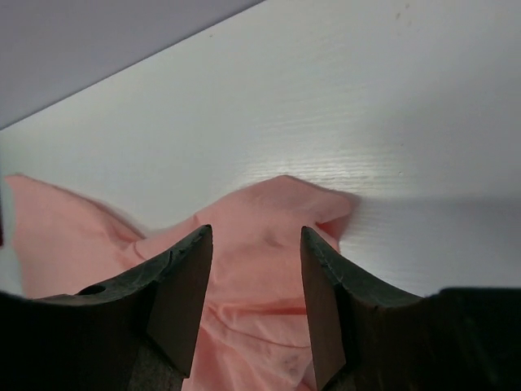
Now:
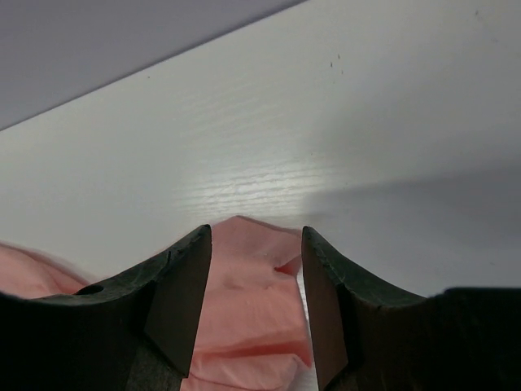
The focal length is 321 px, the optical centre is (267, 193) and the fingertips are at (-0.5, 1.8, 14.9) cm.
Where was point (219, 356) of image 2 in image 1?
[253, 312]
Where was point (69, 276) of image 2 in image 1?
[126, 226]
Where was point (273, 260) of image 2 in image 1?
[316, 215]
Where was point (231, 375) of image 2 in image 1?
[263, 330]
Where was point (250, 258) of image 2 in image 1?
[293, 214]
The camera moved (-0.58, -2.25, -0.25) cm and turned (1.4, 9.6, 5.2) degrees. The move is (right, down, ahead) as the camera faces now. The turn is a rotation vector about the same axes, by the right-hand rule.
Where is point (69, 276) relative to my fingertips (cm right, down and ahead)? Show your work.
In image 1: (126, 226)
Lens distortion: small
Corrected for the turn = (126, 226) rotated by (-1.4, -9.6, -5.2) degrees = (60, 254)
Shift in y = 254 - 276 = -22 px
Pixels from centre = 254 - 193 = 61 px
Depth = (focal length * move down - pixels from centre * move ahead) / shift = (321 * (-2.25) - 61 * (-0.25)) / (-22) = (-722.25 - (-15.25)) / (-22) = -707 / (-22) = 32.1 cm
Right of the camera ~ -20.0 cm
Down from the camera ~ 8.4 cm
Offset = (right, down, depth) - fingertips = (-20.0, 8.4, 32.1) - (-0.5, 1.8, 14.9) = (-19.5, 6.6, 17.2) cm
Would the fingertips close on that exact spot? no
